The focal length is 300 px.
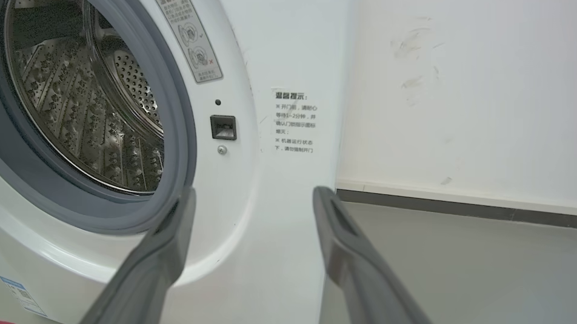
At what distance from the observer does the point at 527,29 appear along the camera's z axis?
68.5 centimetres

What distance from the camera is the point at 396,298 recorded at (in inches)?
2.74

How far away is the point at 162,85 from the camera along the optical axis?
0.811 feet

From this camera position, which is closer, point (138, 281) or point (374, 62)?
point (138, 281)

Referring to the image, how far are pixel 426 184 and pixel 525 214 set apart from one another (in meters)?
0.266

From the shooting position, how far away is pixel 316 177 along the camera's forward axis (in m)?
0.244

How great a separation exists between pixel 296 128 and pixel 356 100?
63.5 cm

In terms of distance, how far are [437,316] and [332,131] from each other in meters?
0.579

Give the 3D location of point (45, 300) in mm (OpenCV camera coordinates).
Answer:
(-459, 262, 486)

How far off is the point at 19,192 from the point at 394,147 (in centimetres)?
83.2

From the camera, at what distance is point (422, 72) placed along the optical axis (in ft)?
2.505

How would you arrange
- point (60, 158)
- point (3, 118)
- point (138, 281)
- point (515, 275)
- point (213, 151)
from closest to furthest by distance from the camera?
1. point (138, 281)
2. point (213, 151)
3. point (3, 118)
4. point (60, 158)
5. point (515, 275)

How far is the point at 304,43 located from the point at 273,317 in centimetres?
30.7

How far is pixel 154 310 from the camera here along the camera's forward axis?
0.067 meters

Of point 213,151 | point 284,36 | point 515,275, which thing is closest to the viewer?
point 284,36

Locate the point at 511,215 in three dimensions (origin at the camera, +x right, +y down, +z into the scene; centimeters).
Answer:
(61.1, 14.9, 87.6)

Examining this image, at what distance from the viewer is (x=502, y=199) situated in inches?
33.67

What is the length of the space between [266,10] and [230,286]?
0.286 m

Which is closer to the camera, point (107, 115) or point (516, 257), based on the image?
point (107, 115)

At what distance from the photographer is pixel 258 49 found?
0.669 feet

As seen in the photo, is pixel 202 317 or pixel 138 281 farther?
pixel 202 317

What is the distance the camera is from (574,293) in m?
0.680

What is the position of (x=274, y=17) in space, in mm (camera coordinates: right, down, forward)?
(-9, -91, 193)
